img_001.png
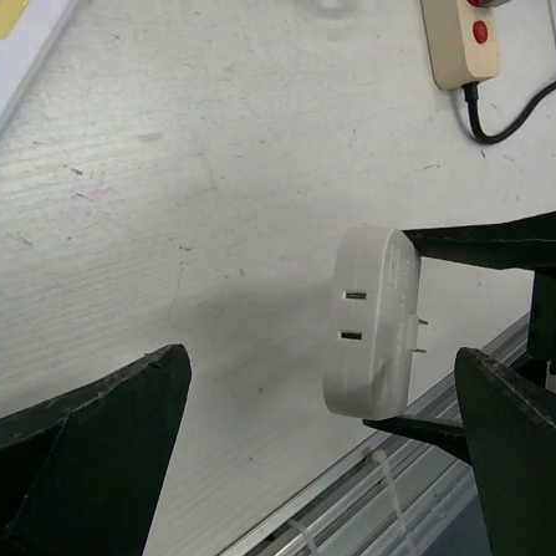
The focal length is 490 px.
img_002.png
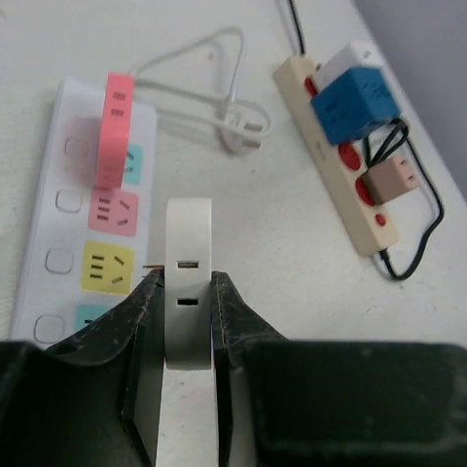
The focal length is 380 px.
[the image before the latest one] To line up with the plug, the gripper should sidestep right.
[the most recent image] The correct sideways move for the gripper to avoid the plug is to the left.
